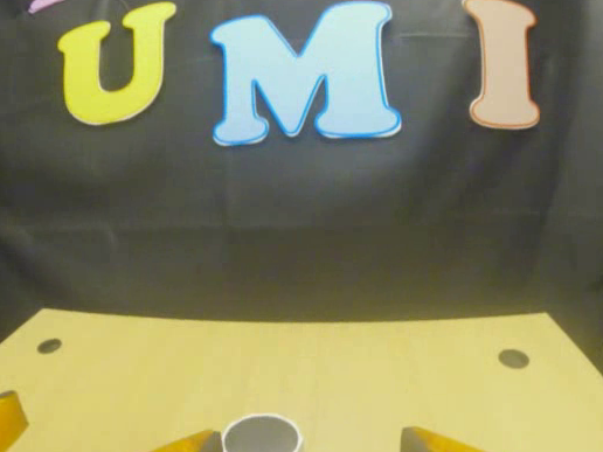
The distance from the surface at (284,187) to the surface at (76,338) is 61 cm.
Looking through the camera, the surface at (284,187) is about 77 cm away.
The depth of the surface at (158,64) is 71 cm.
